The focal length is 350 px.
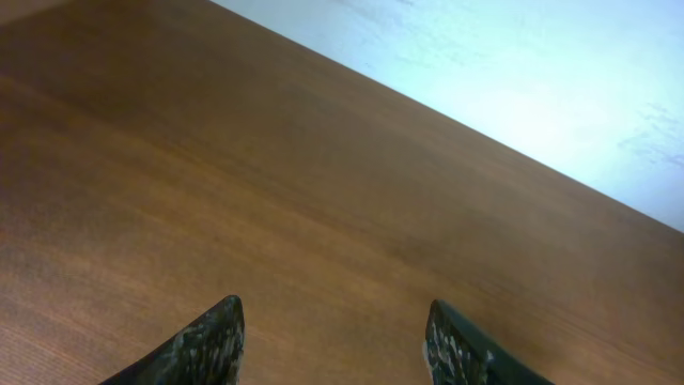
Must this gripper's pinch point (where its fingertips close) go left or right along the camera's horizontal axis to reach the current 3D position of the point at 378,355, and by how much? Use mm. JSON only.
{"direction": "right", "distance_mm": 41}

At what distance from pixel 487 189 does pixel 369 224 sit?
287 mm

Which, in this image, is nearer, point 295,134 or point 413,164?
point 295,134

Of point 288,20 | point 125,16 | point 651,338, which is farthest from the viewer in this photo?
point 288,20

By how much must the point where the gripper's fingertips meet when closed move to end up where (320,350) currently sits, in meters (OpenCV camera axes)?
(-0.023, 0.134, 0.273)

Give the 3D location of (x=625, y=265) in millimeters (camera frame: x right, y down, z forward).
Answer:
(540, 139, 655)

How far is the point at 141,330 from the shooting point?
0.324 meters

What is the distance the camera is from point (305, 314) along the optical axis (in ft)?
1.270

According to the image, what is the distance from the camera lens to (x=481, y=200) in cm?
62.7

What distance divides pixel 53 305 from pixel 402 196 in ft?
1.470

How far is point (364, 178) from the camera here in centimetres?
55.8

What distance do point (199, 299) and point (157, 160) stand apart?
0.196 metres

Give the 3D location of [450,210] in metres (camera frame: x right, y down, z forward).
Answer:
(0.181, 0.029, 0.582)

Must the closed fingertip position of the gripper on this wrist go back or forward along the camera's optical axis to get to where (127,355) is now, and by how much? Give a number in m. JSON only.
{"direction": "forward", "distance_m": 0.213}

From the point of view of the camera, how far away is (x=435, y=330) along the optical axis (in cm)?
8.9

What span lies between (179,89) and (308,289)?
0.375 meters

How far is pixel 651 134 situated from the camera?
68.9 centimetres

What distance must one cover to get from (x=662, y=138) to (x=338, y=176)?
2.193 feet

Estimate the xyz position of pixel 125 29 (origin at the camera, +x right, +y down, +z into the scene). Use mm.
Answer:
(-370, -279, 586)

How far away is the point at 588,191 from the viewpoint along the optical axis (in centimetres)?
78.5

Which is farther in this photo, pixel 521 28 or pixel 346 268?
pixel 521 28

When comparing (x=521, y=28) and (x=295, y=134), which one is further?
(x=521, y=28)

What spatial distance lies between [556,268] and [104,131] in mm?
714

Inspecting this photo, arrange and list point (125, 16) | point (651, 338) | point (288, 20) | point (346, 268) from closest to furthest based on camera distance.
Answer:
point (346, 268)
point (651, 338)
point (125, 16)
point (288, 20)

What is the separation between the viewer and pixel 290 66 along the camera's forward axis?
2.246ft

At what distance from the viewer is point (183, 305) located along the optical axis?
350 mm

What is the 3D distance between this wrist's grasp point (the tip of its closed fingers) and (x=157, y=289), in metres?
0.324
